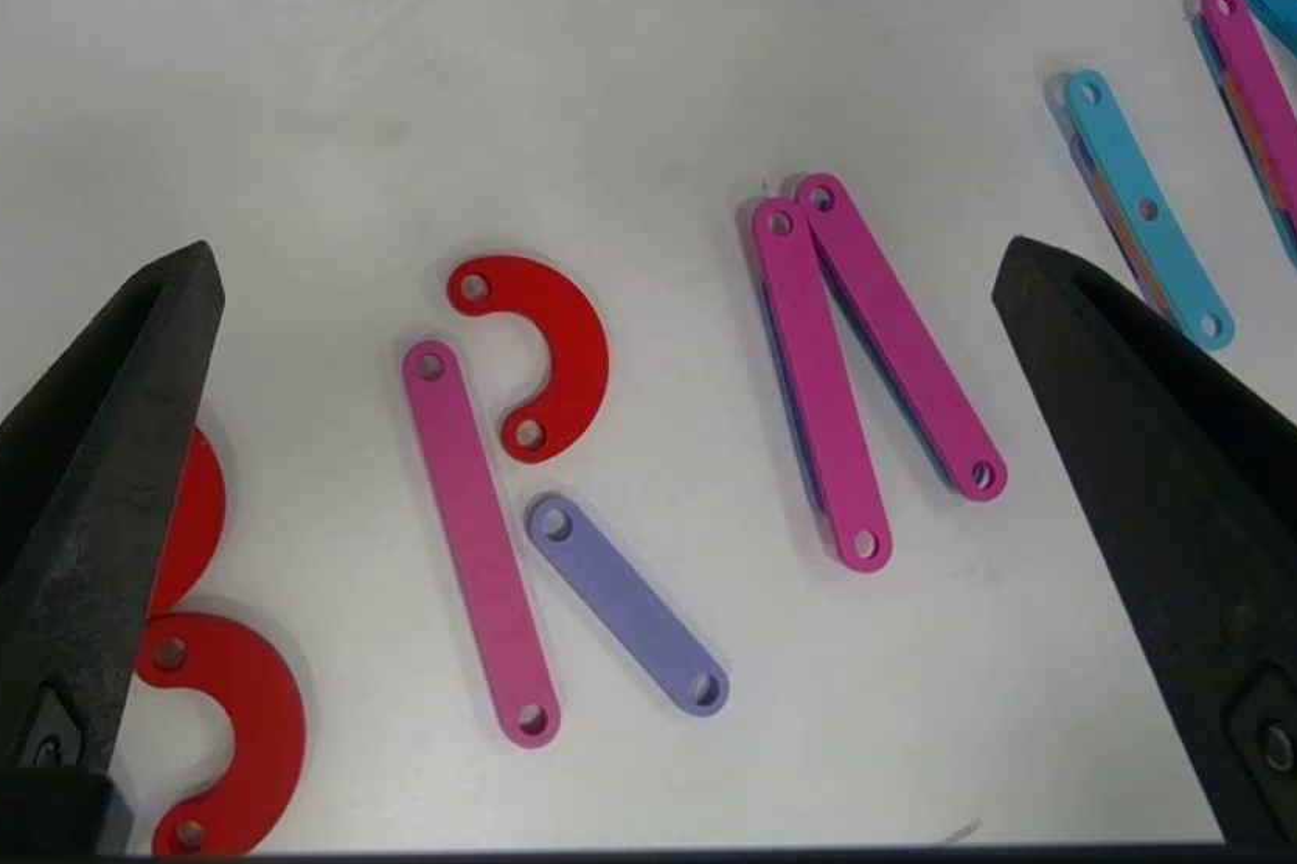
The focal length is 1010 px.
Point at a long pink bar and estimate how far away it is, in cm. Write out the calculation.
Location: (792, 278)
Edges: (769, 199), (867, 570)
Apparent size = sqrt((867 - 769)^2 + (570 - 199)^2) = 384 px
Real size: about 13.0 cm
Depth = focal length * real size / apparent size = 1010 * 13.0 / 384 = 34.2 cm
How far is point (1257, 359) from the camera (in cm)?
39.8
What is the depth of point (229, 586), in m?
0.30
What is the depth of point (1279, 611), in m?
0.08
